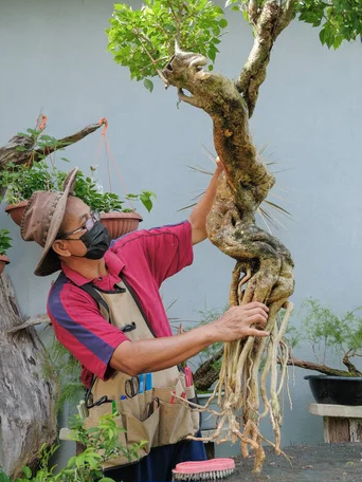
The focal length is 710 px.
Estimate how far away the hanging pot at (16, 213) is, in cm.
353.1
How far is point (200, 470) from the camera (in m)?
1.75
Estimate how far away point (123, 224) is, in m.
3.38
